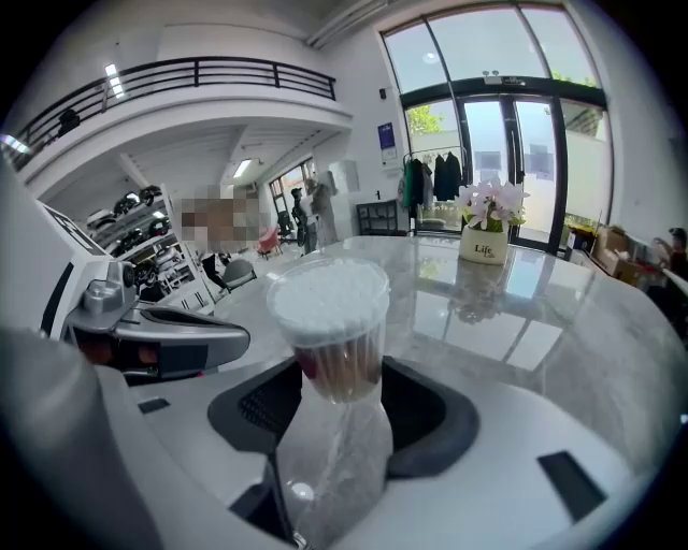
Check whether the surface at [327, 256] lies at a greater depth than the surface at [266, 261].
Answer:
No
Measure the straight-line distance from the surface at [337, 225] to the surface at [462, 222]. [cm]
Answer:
244 centimetres
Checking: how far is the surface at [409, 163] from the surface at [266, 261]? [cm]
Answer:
405 centimetres
